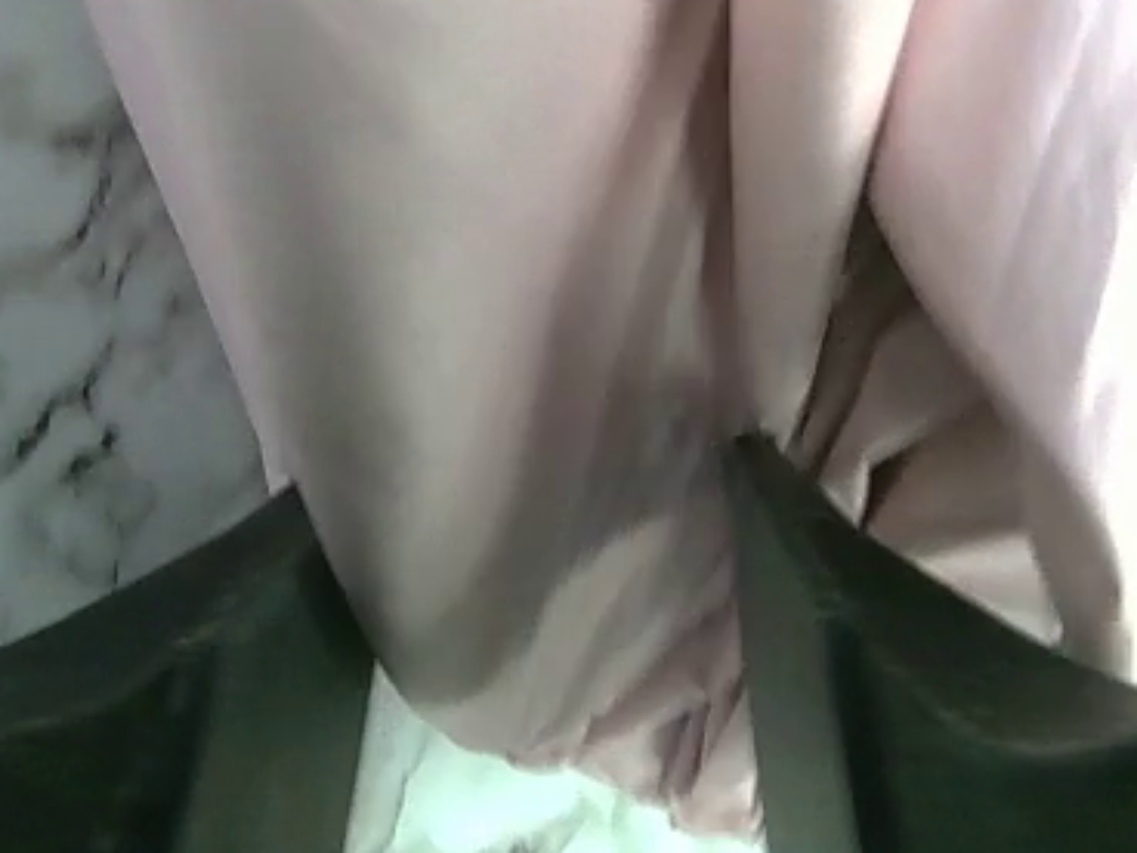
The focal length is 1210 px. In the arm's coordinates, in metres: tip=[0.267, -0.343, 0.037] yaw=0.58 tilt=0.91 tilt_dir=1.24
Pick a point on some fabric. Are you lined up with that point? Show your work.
Fabric: at (1089, 162)
Spot straight below the gripper: (561, 466)
Offset right in the picture ≈ 0.030 m
Offset up in the picture ≈ 0.042 m
Picture right, in the arm's axes = (cos(yaw), sin(yaw)) = (cos(0.58), sin(0.58)) = (0.836, 0.548)
Picture up, in the arm's axes = (-sin(yaw), cos(yaw)) = (-0.548, 0.836)
Move = offset right × picture right + offset up × picture up = 0.030 × (0.836, 0.548) + 0.042 × (-0.548, 0.836) = (0.002, 0.052) m
New position = tip + move = (0.267, -0.343) + (0.002, 0.052) = (0.269, -0.291) m
Length of the move = √(0.002² + 0.052²) = 0.052 m
Lined up (within 0.02 m)? 0.052 ≥ 0.02, so no
